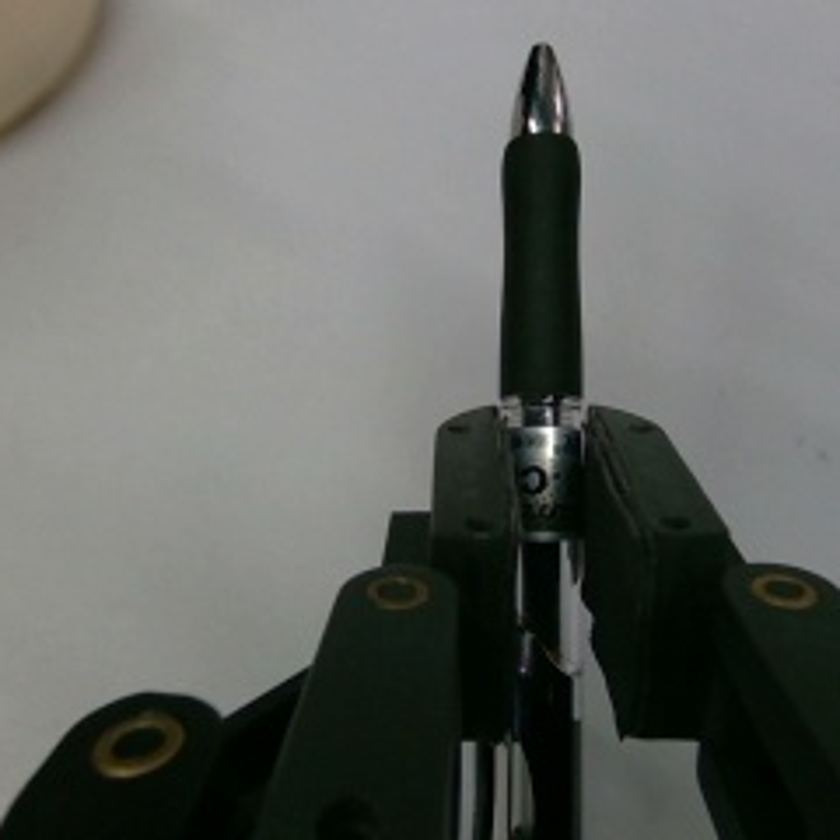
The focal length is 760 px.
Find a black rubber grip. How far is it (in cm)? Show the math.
Pixel: (540, 162)
Opposite edges: (540, 134), (540, 397)
Size in pixels = 397 - 134 = 263 px
Actual size ≈ 3.5 cm
Depth = focal length * actual size / size in pixels = 760 * 3.5 / 263 = 10.1 cm
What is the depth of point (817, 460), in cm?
15.1
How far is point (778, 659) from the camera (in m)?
0.060
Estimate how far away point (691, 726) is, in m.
0.076
